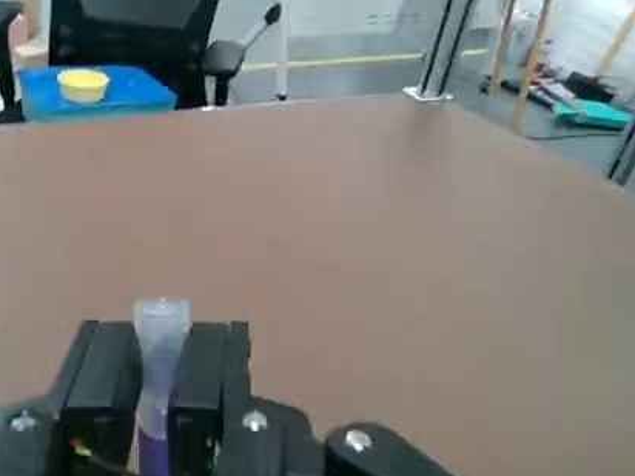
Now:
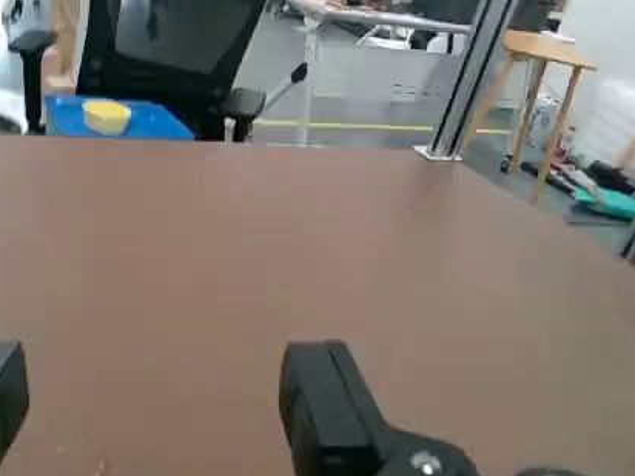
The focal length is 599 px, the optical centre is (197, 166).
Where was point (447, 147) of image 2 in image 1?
[437, 87]
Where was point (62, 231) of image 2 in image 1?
[56, 227]
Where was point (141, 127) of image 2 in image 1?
[120, 92]
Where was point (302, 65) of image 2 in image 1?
[275, 6]
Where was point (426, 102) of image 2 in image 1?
[403, 30]
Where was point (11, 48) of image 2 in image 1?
out of view
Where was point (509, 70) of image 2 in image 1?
out of view
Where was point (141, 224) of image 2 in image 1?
[136, 208]
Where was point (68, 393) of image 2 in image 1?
hidden
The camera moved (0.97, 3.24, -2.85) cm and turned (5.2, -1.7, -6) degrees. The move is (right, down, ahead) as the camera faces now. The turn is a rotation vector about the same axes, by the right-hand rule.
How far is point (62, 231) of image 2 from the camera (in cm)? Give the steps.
Same point in image 1: (56, 227)
Lens distortion: small
Without the rotation = (56, 227) rotated by (-5.2, 1.7, 6) degrees = (65, 268)
Disparity in y = 268 - 231 = 37 px
Pixels from centre = 268 - 166 = 102 px
Depth = (focal length * move down - pixels from centre * move ahead) / disparity = (599 * 3.24 - 102 * (-2.85)) / 37 = (1940.76 - (-290.7)) / 37 = 2231.46 / 37 = 60.3 cm
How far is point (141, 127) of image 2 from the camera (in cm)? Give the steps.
Same point in image 1: (120, 92)
Lens distortion: small
Without the rotation = (120, 92) rotated by (-5.2, 1.7, 6) degrees = (144, 140)
Disparity in y = 140 - 127 = 13 px
Pixels from centre = 140 - 166 = -26 px
Depth = (focal length * move down - pixels from centre * move ahead) / disparity = (599 * 3.24 - (-26) * (-2.85)) / 13 = (1940.76 - 74.1) / 13 = 1866.66 / 13 = 143.6 cm
